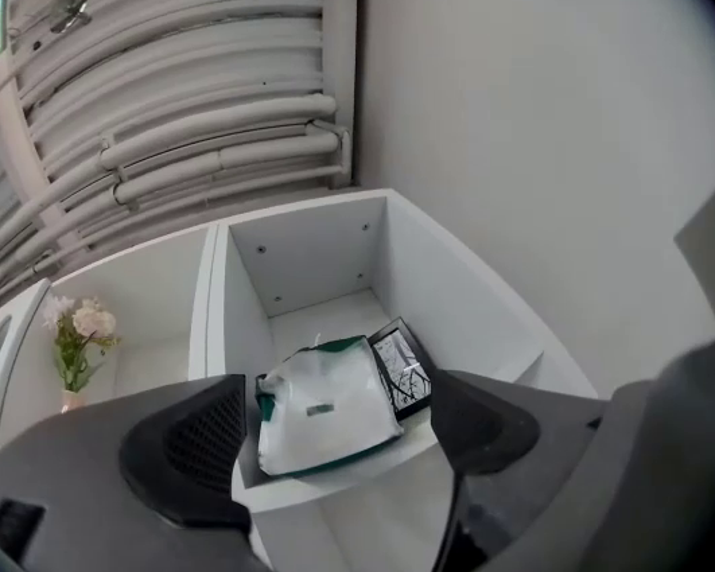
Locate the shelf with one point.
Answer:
(345, 471)

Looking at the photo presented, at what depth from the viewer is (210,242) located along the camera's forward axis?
248 mm

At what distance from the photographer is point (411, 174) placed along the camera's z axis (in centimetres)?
72.4

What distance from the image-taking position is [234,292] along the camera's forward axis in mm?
236

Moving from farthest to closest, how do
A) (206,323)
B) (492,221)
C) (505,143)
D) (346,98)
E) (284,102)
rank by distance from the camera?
(346,98)
(284,102)
(492,221)
(505,143)
(206,323)

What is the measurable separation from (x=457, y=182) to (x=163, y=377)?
92.7 cm

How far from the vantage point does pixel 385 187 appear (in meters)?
0.912

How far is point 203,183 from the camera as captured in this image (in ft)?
2.270

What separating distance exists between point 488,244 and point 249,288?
0.616 m

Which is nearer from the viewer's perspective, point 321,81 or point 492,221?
point 492,221

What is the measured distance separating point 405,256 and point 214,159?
2.769ft

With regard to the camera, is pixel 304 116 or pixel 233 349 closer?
pixel 233 349

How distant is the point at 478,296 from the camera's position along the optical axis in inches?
8.57

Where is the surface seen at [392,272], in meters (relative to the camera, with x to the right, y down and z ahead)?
(0.067, -0.025, 0.387)

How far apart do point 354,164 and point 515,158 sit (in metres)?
0.942

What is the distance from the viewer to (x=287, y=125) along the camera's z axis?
3.066 feet

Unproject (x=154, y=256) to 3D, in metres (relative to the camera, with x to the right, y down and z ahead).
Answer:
(-0.357, -0.045, 0.258)

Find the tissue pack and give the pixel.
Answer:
(322, 408)

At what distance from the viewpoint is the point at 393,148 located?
75.3 cm
